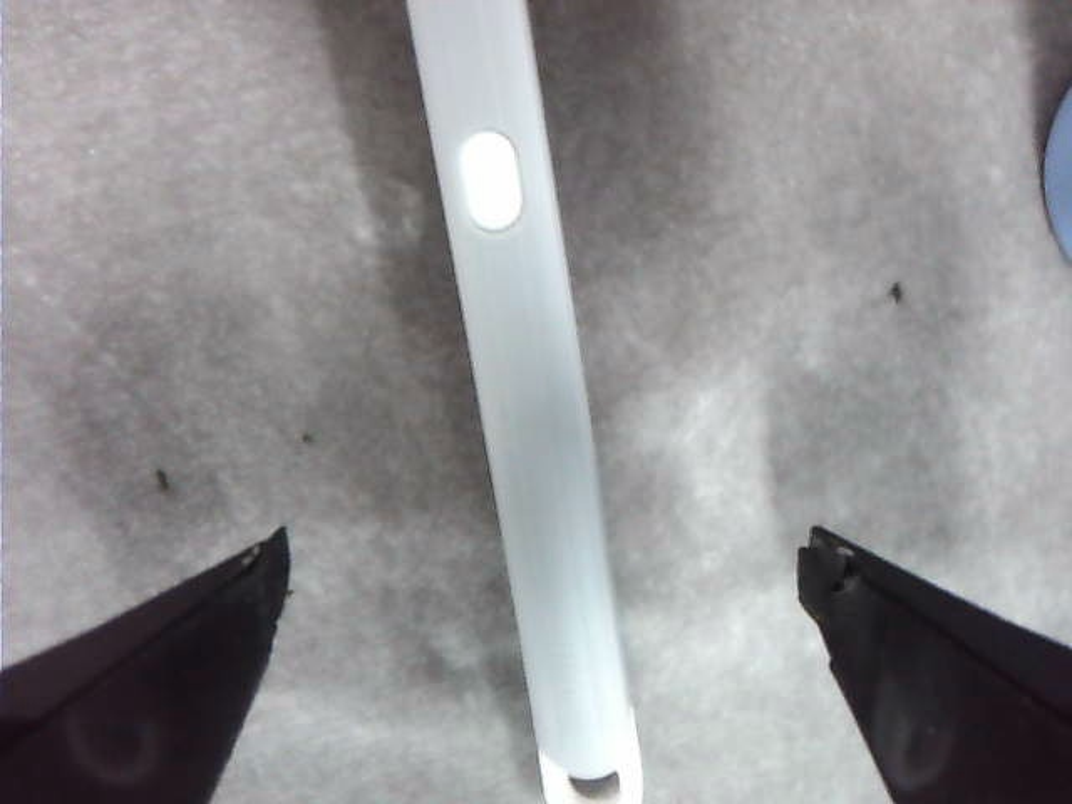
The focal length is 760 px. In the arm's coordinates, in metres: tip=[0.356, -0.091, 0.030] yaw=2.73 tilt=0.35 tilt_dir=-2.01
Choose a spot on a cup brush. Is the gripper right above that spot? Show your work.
Cup brush: pixel (521, 421)
Where the gripper would land: (548, 552)
Gap right in the picture ~ -0.005 m
Gap up in the picture ~ 0.023 m
Picture right, in the arm's axes = (cos(yaw), sin(yaw)) = (cos(2.73), sin(2.73)) = (-0.916, 0.400)
Picture up, in the arm's axes = (-sin(yaw), cos(yaw)) = (-0.400, -0.916)
Move = gap right * picture right + gap up * picture up = -0.005 * (-0.916, 0.400) + 0.023 * (-0.400, -0.916) = (-0.005, -0.023) m
Target = tip + move = (0.356, -0.091) + (-0.005, -0.023) = (0.351, -0.114) m
Distance to move = sqrt((-0.005)**2 + (-0.023)**2) = 0.024 m
Lined up (within 0.02 m)? 0.024 >= 0.02, so no
